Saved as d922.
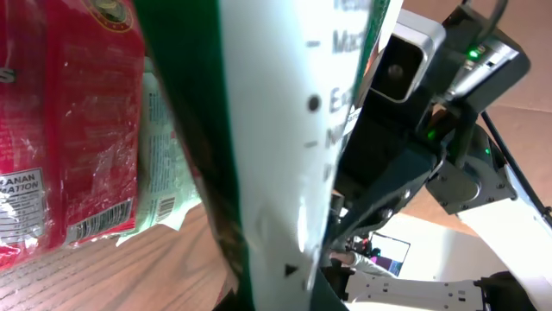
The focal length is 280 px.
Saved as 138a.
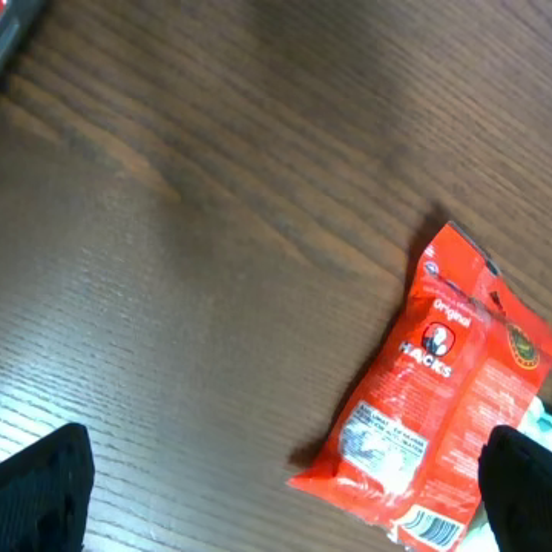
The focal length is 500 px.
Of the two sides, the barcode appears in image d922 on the left.
